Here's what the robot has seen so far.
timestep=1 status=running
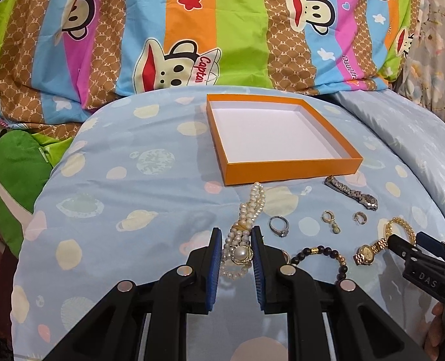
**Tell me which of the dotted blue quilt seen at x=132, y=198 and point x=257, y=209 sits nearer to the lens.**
point x=257, y=209

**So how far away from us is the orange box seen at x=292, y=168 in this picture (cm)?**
22.0 centimetres

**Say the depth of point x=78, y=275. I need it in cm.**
13.6 centimetres

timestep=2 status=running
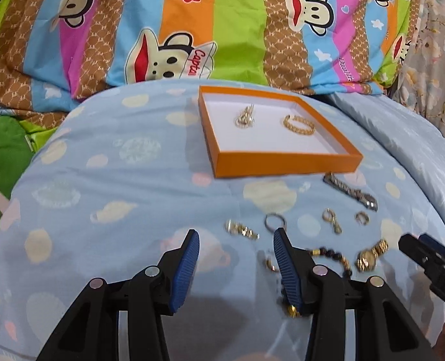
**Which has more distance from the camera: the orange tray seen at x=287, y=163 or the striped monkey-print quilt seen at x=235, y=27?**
the striped monkey-print quilt

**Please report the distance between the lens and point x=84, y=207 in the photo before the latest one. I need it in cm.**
19.0 centimetres

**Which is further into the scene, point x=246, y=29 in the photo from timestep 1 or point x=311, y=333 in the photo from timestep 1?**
point x=246, y=29 in the photo from timestep 1

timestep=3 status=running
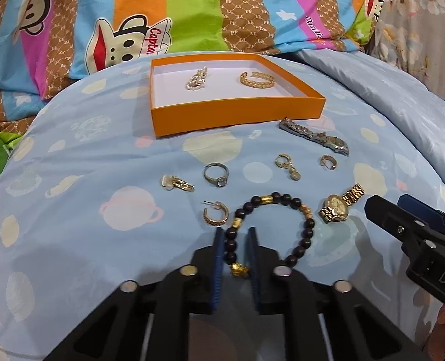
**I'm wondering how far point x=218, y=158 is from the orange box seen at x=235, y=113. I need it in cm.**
5.5 centimetres

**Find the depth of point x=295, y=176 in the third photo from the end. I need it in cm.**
23.3 centimetres

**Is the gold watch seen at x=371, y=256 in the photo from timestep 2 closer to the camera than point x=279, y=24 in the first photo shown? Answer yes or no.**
yes

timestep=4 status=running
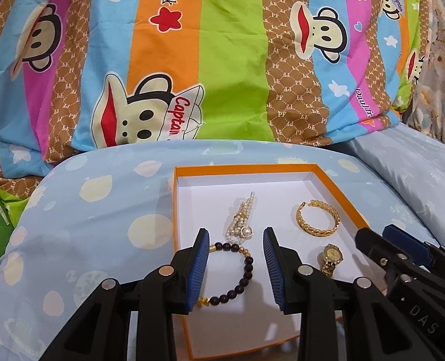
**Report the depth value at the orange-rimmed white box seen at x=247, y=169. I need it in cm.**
26.0 centimetres

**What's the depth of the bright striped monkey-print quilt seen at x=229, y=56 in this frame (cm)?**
33.9 centimetres

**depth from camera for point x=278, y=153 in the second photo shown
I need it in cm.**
19.2 centimetres

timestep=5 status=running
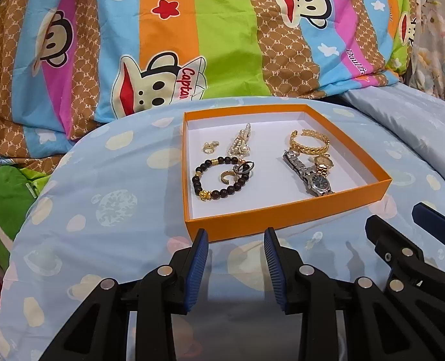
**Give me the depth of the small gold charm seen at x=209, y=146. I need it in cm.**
25.9 centimetres

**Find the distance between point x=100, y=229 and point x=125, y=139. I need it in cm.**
17.1 centimetres

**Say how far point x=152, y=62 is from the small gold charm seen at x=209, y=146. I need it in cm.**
26.1 centimetres

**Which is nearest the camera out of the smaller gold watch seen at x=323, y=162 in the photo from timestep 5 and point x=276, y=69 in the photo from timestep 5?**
the smaller gold watch seen at x=323, y=162 in the photo from timestep 5

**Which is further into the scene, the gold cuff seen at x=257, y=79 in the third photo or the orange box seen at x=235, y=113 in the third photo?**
the gold cuff

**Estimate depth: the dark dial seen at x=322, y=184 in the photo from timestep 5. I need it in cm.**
18.2 centimetres

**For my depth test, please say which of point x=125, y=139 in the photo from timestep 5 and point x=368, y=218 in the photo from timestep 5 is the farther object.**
point x=125, y=139 in the photo from timestep 5

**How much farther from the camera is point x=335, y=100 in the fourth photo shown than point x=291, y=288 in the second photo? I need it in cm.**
31.8 centimetres

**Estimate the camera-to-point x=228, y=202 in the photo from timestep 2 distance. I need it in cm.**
18.2 centimetres

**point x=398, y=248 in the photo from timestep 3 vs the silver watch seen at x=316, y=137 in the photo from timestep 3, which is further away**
the silver watch seen at x=316, y=137 in the photo from timestep 3

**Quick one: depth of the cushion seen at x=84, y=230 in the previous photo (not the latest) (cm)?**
17.8 centimetres

